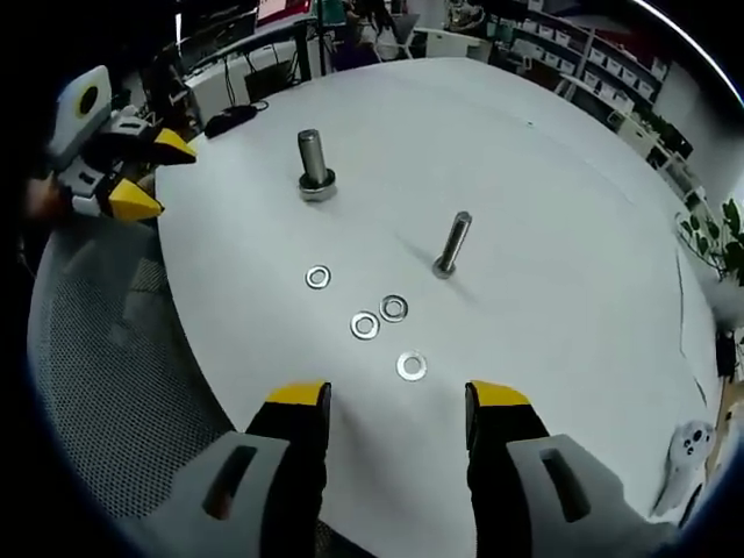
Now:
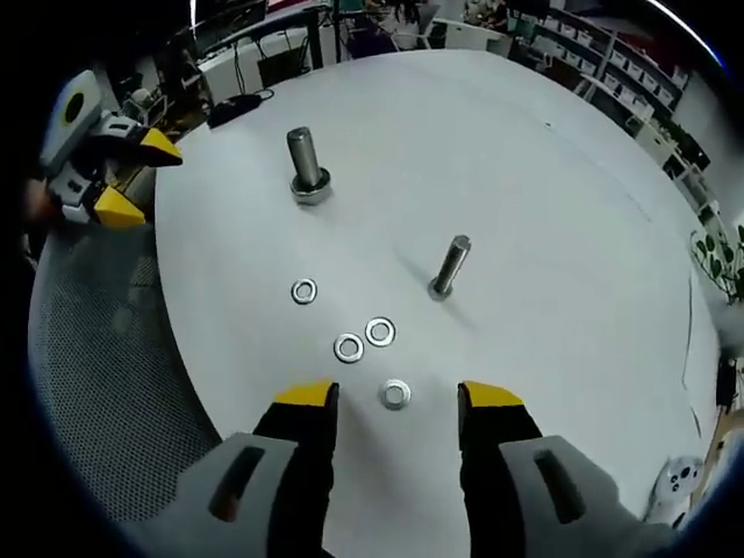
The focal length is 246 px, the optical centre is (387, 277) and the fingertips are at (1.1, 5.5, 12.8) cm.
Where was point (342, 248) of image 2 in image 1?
[350, 237]
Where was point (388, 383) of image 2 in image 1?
[405, 355]
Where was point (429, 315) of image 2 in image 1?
[435, 293]
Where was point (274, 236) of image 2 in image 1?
[285, 230]
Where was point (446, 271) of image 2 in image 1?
[450, 247]
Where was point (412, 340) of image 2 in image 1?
[422, 315]
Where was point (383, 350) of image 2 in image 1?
[396, 326]
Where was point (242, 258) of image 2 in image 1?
[254, 251]
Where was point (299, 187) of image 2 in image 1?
[307, 185]
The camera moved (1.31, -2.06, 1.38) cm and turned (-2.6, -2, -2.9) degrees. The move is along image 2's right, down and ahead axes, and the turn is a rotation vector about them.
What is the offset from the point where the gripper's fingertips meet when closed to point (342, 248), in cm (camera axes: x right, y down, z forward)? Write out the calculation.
Same point in image 1: (350, 237)
Lens distortion: small
Without the rotation = (350, 237) rotated by (2.6, 2, 2.9) degrees = (361, 224)
Disparity in y = 224 − 248 = -24 px
Pixels from centre = 224 − 277 = -53 px
Depth = (focal length × move down − pixels from centre × move ahead) / disparity = (246 × (-2.06) − (-53) × 1.38) / (-24) = (-506.76 − (-73.14)) / (-24) = -433.62 / (-24) = 18.1 cm
Right of the camera = (x − centre x) × depth / focal length = (342 − 387) × 18.1 / 246 = -3.3 cm
Down from the camera = (y − centre y) × depth / focal length = (248 − 277) × 18.1 / 246 = -2.1 cm
From the fingertips = (right, down, depth) − fingertips = (-3.3, -2.1, 18.1) − (1.1, 5.5, 12.8) = (-4.4, -7.6, 5.3) cm
Would closing now pinch that exact spot? no
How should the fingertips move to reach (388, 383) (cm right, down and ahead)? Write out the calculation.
Same point in image 1: (405, 355)
Lens distortion: too large to triangulate
Depth by eye ≈ 14.1 cm
Right of the camera ≈ 0.1 cm
Down from the camera ≈ 6.5 cm
From the fingertips = (right, down, depth) − fingertips = (0.1, 6.5, 14.1) − (1.1, 5.5, 12.8) = (-1.0, 1.0, 1.3) cm
Would closing now pinch that exact spot? maybe
